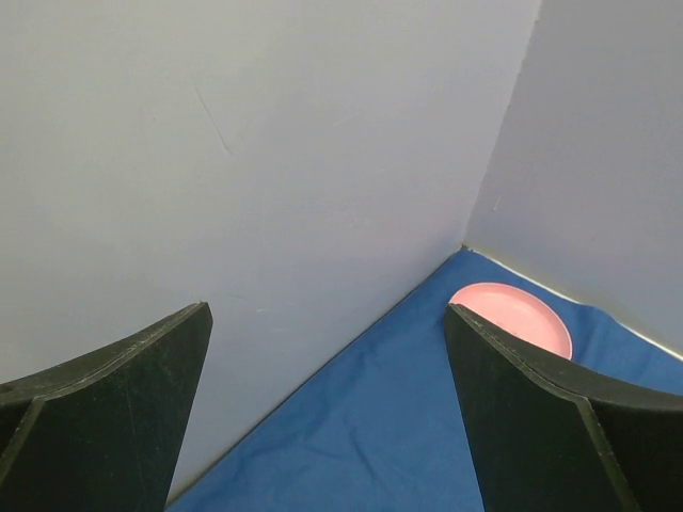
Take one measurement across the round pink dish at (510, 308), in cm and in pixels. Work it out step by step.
Real size: about 18.4 cm
Opposite edges: (467, 286), (570, 339)
Size in the image = sqrt((570 - 467)^2 + (339 - 286)^2) = 116 px
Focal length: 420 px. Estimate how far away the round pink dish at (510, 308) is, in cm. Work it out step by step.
Depth = focal length * real size / size in the image = 420 * 18.4 / 116 = 66.6 cm
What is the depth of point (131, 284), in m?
0.299
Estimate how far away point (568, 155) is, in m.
0.684
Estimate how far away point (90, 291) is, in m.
0.276
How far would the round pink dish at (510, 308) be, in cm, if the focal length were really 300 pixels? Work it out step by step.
Depth = focal length * real size / size in the image = 300 * 18.4 / 116 = 47.6 cm
